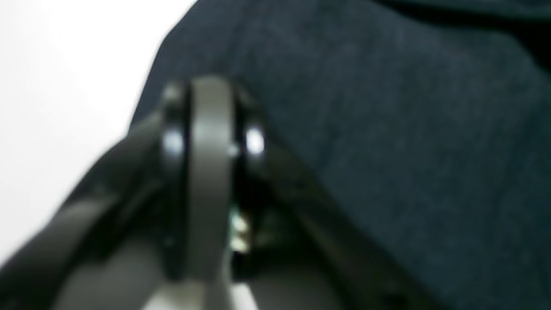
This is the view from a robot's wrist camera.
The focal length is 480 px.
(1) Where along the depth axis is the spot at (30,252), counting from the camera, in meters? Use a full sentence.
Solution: The spot at (30,252) lies at roughly 0.065m from the camera.
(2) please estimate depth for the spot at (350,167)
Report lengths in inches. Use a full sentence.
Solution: The depth of the spot at (350,167) is 5.4in.
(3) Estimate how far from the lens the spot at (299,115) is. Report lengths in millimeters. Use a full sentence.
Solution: Measured from the camera, the spot at (299,115) is 139mm away.
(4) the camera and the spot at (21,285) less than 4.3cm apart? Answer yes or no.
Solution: No.
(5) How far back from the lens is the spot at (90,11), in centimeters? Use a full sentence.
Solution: The depth of the spot at (90,11) is 14.2cm.
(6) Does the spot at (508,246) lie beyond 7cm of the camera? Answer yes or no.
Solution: Yes.
